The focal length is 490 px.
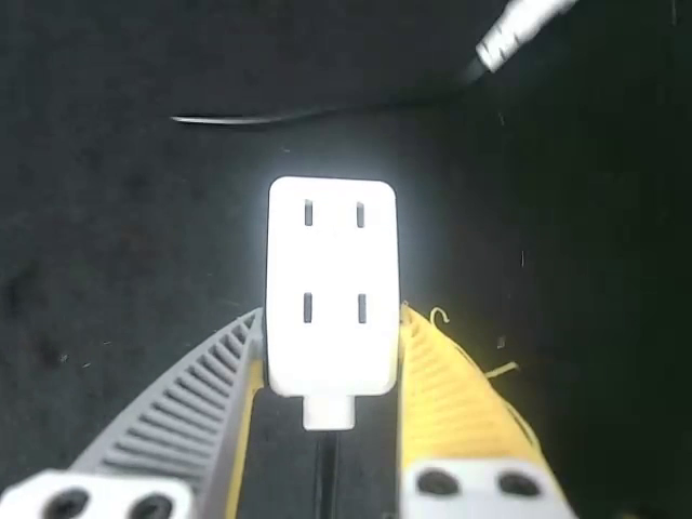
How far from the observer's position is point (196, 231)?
8.34 inches

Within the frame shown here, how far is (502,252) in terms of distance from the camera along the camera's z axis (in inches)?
8.16

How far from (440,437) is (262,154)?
146 mm

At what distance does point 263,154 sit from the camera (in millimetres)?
204

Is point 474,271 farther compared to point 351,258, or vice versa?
point 474,271

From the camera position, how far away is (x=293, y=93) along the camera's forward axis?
200 millimetres

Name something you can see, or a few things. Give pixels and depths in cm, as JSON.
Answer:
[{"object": "white outlet socket", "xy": [332, 285], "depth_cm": 12.3}]

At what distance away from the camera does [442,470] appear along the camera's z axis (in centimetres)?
7.8

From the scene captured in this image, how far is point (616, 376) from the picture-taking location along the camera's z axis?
21.4 cm

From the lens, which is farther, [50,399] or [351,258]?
[50,399]

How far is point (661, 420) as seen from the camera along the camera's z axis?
216 millimetres

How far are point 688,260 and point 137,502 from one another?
0.22 meters

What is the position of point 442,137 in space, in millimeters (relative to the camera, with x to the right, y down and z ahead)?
(44, -46, 200)

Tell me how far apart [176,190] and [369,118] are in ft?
0.28

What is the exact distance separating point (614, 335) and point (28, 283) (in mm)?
257

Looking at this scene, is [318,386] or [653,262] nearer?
[318,386]

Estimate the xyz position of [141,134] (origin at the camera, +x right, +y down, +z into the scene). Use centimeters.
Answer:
(-8.0, -4.9, 20.5)

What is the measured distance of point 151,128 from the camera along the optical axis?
205mm
